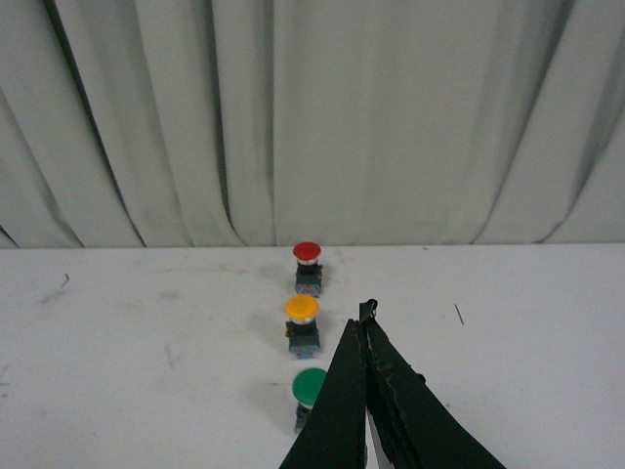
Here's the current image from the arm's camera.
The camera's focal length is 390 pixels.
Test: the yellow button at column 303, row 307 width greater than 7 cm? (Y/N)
N
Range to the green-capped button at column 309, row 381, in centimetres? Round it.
35 cm
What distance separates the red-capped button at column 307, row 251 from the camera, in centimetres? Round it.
53 cm
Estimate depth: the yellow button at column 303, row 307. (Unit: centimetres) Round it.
43 cm
